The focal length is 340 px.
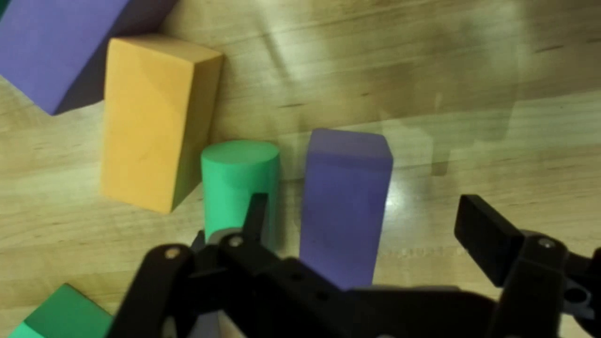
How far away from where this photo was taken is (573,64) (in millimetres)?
158

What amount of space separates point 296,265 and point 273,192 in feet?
0.253

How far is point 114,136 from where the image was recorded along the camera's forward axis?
6.07 inches

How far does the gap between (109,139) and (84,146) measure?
0.205ft

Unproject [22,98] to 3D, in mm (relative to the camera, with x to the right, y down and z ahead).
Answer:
(-160, -41, 198)

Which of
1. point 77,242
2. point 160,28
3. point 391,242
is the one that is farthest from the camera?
point 77,242

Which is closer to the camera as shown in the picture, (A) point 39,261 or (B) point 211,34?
(B) point 211,34

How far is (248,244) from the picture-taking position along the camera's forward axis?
112 mm

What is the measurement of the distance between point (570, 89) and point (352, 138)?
10.4 cm

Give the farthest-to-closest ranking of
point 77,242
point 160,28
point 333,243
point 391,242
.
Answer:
1. point 77,242
2. point 391,242
3. point 160,28
4. point 333,243

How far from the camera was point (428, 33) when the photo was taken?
160 mm

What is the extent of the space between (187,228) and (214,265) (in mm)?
112

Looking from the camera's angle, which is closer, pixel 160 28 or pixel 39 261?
pixel 160 28

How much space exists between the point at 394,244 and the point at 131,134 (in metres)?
0.151

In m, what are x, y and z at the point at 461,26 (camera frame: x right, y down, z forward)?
(0.073, -0.065, 0.158)

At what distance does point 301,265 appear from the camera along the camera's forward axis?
0.094 m

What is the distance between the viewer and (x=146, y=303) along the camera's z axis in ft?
0.279

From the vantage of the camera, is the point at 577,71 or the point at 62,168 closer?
the point at 577,71

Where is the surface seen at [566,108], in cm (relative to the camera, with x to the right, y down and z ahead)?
(12.7, -2.9, 16.5)

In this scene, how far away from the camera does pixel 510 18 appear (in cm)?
15.5

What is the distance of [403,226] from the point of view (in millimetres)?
197

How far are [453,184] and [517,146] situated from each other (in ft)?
0.115

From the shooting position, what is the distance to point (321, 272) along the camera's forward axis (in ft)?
0.522
